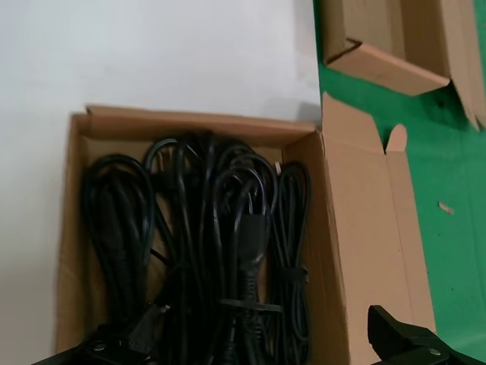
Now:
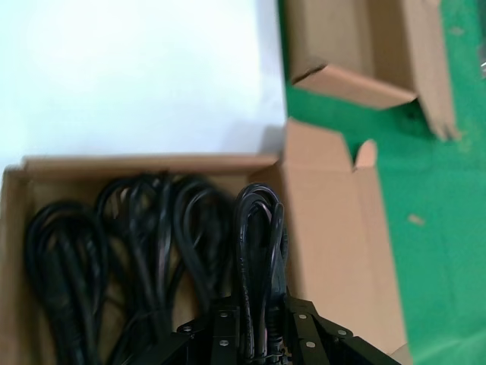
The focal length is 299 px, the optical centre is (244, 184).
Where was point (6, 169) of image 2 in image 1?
[71, 113]
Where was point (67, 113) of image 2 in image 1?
[119, 77]
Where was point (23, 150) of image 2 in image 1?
[80, 108]
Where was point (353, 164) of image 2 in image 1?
[384, 147]
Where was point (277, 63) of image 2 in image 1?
[312, 43]
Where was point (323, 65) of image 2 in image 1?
[358, 43]
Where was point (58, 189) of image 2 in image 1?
[110, 146]
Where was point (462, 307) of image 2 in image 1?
out of view
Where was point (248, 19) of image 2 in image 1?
out of view
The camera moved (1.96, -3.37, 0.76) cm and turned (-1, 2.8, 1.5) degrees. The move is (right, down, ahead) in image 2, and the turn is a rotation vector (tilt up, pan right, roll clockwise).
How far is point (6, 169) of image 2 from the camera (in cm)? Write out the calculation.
Same point in image 1: (71, 113)
Lens distortion: small
Without the rotation = (71, 113) rotated by (1, -2.8, -1.5) degrees = (48, 110)
Disparity in y = 110 - 169 = -59 px
Pixels from centre = 110 - 184 = -74 px
Depth = (focal length * move down - pixels from centre * move ahead) / disparity = (299 * (-3.37) - (-74) * 0.76) / (-59) = (-1007.63 - (-56.24)) / (-59) = -951.39 / (-59) = 16.1 cm
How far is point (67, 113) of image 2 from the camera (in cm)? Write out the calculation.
Same point in image 1: (119, 77)
Lens distortion: small
Without the rotation = (119, 77) rotated by (1, -2.8, -1.5) degrees = (98, 72)
Disparity in y = 72 - 113 = -41 px
Pixels from centre = 72 - 184 = -112 px
Depth = (focal length * move down - pixels from centre * move ahead) / disparity = (299 * (-3.37) - (-112) * 0.76) / (-41) = (-1007.63 - (-85.12)) / (-41) = -922.51 / (-41) = 22.5 cm
